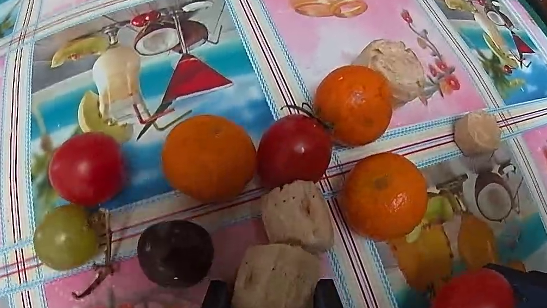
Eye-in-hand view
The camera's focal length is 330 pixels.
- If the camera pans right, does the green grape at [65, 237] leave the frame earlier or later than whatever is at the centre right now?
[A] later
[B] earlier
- [B] earlier
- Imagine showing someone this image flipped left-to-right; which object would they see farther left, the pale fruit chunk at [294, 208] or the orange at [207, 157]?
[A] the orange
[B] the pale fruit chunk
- [B] the pale fruit chunk
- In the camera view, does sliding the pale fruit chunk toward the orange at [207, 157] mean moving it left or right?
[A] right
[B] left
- [B] left
